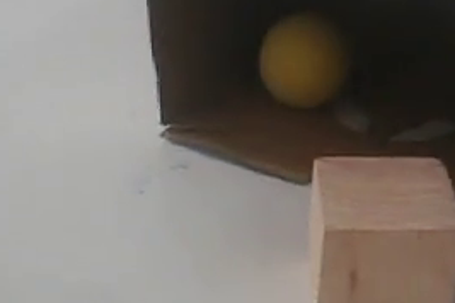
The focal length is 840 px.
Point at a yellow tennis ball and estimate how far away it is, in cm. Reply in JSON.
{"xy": [305, 53], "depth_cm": 52.3}
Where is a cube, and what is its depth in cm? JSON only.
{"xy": [385, 213], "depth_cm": 35.4}
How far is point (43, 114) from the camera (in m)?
0.540
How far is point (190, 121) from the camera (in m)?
0.522
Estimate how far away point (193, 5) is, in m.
0.493
